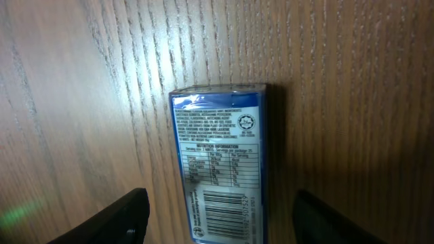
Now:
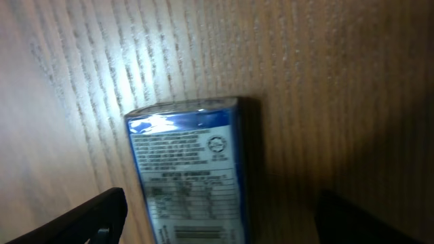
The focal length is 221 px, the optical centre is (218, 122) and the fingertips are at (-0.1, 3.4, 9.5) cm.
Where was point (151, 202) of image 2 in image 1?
[185, 169]
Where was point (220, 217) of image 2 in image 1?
[243, 186]
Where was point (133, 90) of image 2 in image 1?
[174, 72]
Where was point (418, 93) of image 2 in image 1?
out of view
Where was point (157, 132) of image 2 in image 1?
[196, 108]
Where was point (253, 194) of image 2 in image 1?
[273, 171]
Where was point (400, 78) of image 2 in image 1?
[422, 74]
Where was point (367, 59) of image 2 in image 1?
[392, 54]
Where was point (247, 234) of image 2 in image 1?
[264, 203]
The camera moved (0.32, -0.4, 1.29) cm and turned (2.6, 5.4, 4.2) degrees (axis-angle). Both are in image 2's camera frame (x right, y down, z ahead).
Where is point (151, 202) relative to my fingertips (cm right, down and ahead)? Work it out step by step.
Same point in image 1: (185, 169)
Lens distortion: small, but the point shifts too little to triangulate reliably
Depth ~ 8.6 cm
Right of the camera = (x - centre x) * depth / focal length = (151 - 218) * 8.6 / 221 = -2.6 cm
Down from the camera = (y - centre y) * depth / focal length = (202 - 122) * 8.6 / 221 = 3.1 cm
From the fingertips = (right, down, depth) - fingertips = (-2.6, 3.1, 8.6) - (-0.1, 3.4, 9.5) = (-2.5, -0.3, -0.9) cm
If I closed now, would that point be between the fingertips? maybe
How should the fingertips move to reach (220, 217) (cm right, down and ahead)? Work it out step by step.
Same point in image 1: (243, 186)
Lens distortion: small
Corrected for the turn = (243, 186) rotated by (-2.6, -5.4, -4.2) degrees = (227, 195)
Shift in y = 195 - 217 = -22 px
Pixels from centre = 195 - 122 = 73 px
Depth = (focal length * move down - pixels from centre * move ahead) / shift = (221 * (-0.4) - 73 * 1.29) / (-22) = (-88.4 - 94.17) / (-22) = -182.57 / (-22) = 8.3 cm
Right of the camera = (x - centre x) * depth / focal length = (220 - 218) * 8.3 / 221 = 0.1 cm
Down from the camera = (y - centre y) * depth / focal length = (217 - 122) * 8.3 / 221 = 3.6 cm
From the fingertips = (right, down, depth) - fingertips = (0.1, 3.6, 8.3) - (-0.1, 3.4, 9.5) = (0.2, 0.2, -1.2) cm
If I closed now, would that point be between the fingertips? yes
